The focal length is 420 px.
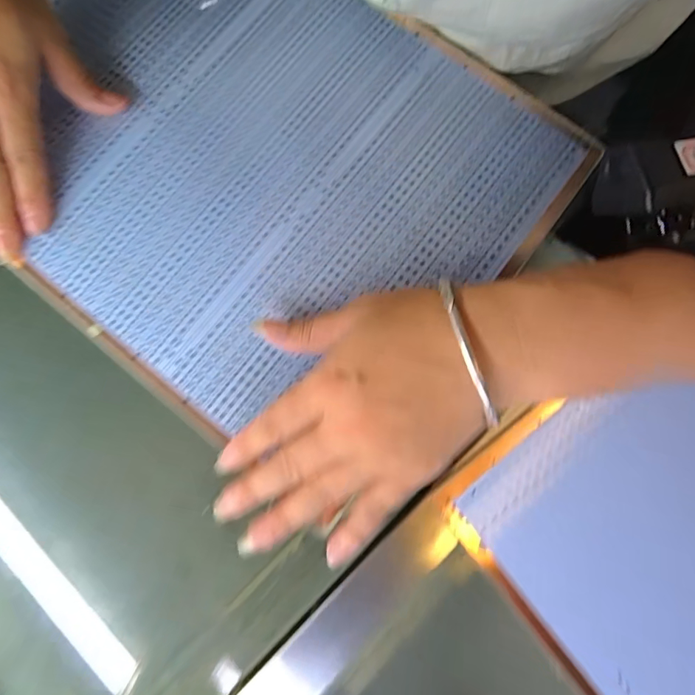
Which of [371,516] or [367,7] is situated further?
[367,7]

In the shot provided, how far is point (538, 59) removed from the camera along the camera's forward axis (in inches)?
10.37

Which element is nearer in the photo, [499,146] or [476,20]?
[476,20]

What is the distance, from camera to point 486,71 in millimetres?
273

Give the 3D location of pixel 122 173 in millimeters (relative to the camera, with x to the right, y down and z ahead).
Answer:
(-146, -112, 245)

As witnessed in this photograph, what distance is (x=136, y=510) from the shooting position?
527 mm

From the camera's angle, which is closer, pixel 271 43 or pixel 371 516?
pixel 371 516

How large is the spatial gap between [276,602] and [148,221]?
23.4 cm

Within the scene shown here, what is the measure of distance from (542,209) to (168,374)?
0.827ft

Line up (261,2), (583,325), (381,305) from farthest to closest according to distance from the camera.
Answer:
(261,2) → (381,305) → (583,325)

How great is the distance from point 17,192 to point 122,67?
0.361 ft

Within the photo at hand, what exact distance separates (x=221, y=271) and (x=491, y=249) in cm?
16.8

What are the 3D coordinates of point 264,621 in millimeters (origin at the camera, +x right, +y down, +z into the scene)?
(-47, 147, 243)

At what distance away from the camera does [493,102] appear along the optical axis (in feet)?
0.897

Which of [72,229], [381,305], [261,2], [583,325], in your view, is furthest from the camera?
[261,2]

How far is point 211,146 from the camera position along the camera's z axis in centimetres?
25.3

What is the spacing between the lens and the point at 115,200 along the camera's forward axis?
243 mm

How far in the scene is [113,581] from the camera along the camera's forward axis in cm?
47.2

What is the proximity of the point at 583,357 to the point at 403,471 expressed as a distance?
0.293 ft

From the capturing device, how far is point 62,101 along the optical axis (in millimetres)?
243

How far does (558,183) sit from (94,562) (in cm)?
58.2

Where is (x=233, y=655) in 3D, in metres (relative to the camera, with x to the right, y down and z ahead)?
(-0.063, 0.162, 0.238)

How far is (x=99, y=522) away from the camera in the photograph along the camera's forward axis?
50.1 cm
